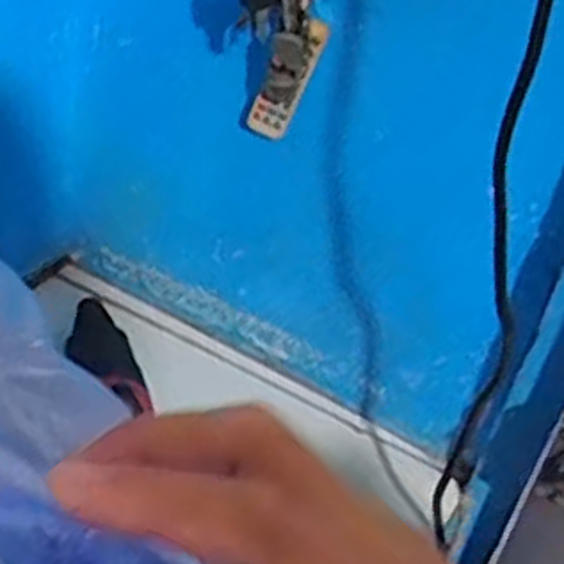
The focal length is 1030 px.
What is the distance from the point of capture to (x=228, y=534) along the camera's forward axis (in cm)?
20.1

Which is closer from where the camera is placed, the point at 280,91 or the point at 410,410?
the point at 280,91

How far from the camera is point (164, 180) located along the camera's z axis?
854mm

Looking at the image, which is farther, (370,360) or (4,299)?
(370,360)

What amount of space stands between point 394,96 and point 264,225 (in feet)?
0.570

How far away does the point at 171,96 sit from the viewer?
81.2 centimetres

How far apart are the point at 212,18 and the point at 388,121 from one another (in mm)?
152

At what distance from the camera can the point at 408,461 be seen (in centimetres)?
82.7

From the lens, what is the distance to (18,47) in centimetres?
81.7

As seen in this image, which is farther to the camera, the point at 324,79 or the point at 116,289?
the point at 116,289

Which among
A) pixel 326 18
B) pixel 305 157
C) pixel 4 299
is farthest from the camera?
pixel 305 157

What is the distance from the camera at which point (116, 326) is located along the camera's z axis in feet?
2.734

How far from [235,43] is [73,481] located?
0.595 metres

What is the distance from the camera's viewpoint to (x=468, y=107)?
0.675m

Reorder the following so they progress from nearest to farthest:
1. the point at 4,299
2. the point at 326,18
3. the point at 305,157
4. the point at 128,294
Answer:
the point at 4,299 → the point at 326,18 → the point at 305,157 → the point at 128,294

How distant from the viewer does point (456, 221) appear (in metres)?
0.730

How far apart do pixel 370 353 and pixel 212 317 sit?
150mm

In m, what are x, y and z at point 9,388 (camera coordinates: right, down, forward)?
(-0.072, 0.028, 0.268)

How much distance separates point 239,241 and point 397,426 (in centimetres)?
19.7

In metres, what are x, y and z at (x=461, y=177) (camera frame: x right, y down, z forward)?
(0.119, -0.071, 0.709)

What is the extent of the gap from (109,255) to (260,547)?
742mm

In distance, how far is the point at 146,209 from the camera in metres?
0.877

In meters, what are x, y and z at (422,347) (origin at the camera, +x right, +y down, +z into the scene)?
(0.105, 0.050, 0.799)
